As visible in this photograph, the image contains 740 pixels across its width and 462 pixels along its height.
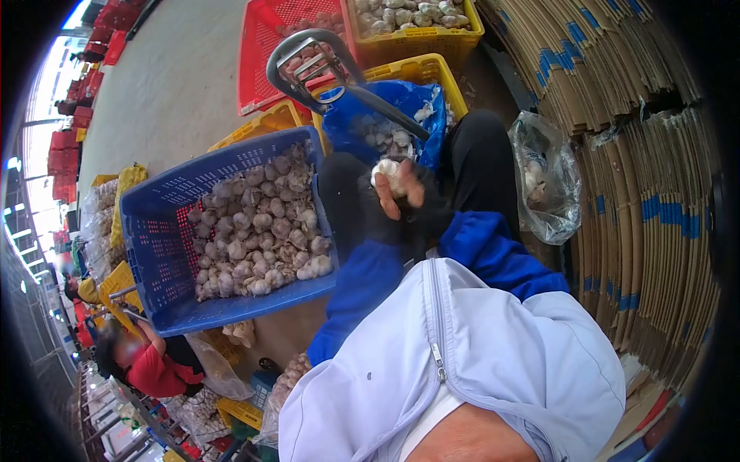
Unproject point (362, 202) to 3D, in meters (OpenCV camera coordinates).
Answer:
(-0.005, -0.040, 0.352)

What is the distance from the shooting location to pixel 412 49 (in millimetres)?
588

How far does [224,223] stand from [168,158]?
1.22 metres

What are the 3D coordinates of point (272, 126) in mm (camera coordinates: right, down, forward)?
(-311, -340, 691)

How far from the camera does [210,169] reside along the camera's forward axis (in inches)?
20.52

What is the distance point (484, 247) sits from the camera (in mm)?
316

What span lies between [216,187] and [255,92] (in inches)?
15.08

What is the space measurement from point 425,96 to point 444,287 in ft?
1.36

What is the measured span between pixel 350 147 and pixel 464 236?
0.36 meters

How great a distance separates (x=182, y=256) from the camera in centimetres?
64.4

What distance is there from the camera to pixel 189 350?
0.94m

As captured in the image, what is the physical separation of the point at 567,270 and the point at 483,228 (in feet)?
2.23

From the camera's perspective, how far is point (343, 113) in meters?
0.51

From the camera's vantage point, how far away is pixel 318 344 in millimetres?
347

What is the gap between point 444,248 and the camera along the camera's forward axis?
34.2cm

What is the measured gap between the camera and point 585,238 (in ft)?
1.65

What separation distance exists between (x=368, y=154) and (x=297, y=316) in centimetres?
86.9

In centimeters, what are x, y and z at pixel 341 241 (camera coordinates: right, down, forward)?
(-4.9, 2.4, 47.2)
